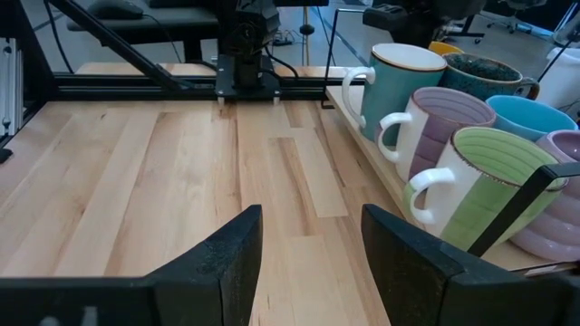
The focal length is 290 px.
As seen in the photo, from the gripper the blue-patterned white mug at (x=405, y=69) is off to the right.
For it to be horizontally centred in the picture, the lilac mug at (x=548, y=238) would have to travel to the left.
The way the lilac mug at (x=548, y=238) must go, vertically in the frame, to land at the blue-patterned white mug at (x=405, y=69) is up.
